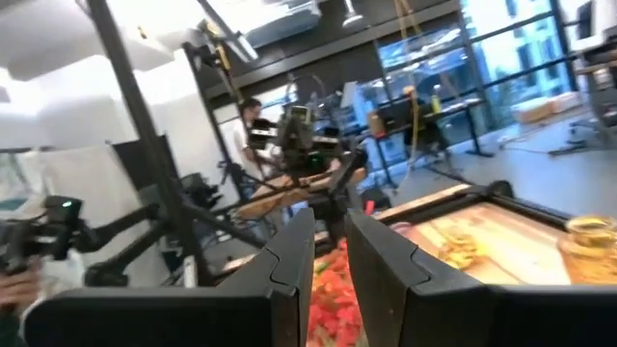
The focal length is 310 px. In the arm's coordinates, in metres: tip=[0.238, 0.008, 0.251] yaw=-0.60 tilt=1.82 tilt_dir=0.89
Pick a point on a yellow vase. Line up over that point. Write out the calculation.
Yellow vase: at (591, 241)
Where the gripper would land: below the image
Offset right in the image: about 0.256 m
Offset up in the image: about 0.220 m
Image right, in the arm's axes = (cos(yaw), sin(yaw)) = (cos(-0.60), sin(-0.60)) = (0.825, -0.565)
Image up, in the arm's axes = (-sin(yaw), cos(yaw)) = (0.565, 0.825)
Move = offset right * image right + offset up * image up = 0.256 * (0.825, -0.565) + 0.220 * (0.565, 0.825) = (0.336, 0.037) m
New position = tip + move = (0.238, 0.008) + (0.336, 0.037) = (0.574, 0.045) m
Length of the move = sqrt(0.336^2 + 0.037^2) = 0.338 m
Lined up to begin with (within 0.02 m)? 0.338 >= 0.02, so no
